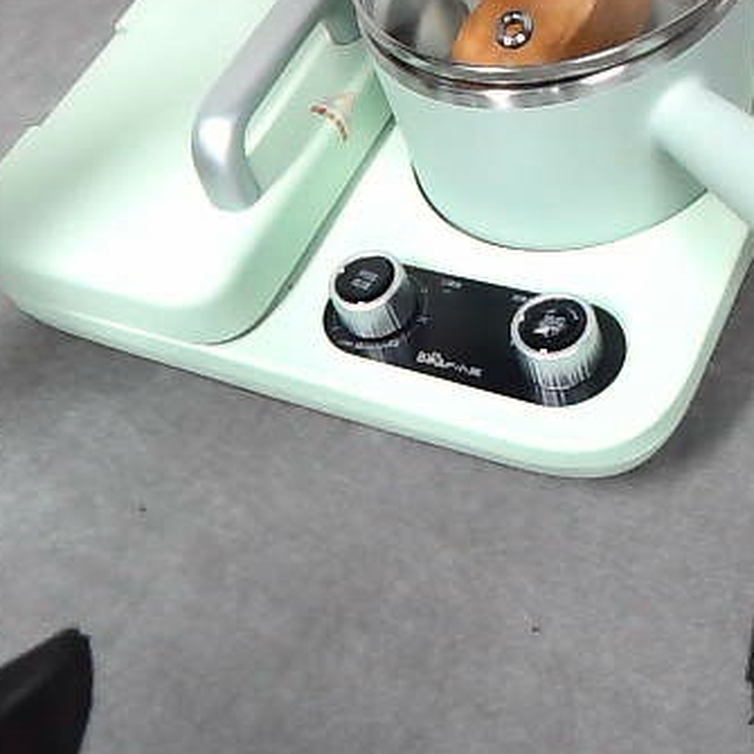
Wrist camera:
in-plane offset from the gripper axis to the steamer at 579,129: 0.06m to the right, 0.04m up
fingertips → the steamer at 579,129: 0.28m
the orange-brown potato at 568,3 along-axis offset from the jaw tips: 0.31m
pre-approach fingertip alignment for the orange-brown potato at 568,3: 0.06m to the right, 0.08m up
